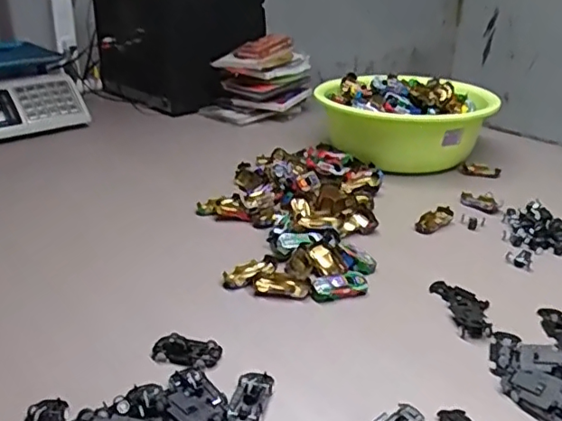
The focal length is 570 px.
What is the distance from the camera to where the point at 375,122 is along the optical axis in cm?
85.8

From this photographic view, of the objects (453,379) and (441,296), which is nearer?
(453,379)

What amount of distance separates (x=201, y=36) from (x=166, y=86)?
0.14 meters

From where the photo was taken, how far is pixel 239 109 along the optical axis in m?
1.26

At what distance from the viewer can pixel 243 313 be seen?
2.022ft

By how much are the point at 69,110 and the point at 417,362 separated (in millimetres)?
981

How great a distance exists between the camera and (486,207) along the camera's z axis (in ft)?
2.76

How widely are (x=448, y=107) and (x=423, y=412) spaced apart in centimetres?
68.0

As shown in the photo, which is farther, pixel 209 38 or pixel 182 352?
pixel 209 38

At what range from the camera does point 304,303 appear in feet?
2.03

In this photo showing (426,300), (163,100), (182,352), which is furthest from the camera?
(163,100)

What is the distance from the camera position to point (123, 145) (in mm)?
1290

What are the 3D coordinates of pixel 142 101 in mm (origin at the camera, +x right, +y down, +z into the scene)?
(-319, -250, 1304)

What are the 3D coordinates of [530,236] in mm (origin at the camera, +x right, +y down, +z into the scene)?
(332, 34, 754)

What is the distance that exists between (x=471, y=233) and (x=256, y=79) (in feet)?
2.08

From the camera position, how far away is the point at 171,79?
1276 mm

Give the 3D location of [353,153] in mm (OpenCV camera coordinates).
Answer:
(119, -94, 927)

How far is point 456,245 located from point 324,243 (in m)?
0.18

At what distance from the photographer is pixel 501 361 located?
20.59 inches

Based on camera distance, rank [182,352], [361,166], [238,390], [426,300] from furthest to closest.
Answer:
1. [361,166]
2. [426,300]
3. [182,352]
4. [238,390]

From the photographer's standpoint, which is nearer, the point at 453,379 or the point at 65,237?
the point at 453,379

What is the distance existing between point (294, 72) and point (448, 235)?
1.986ft

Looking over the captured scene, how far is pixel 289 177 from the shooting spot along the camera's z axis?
85.9 centimetres
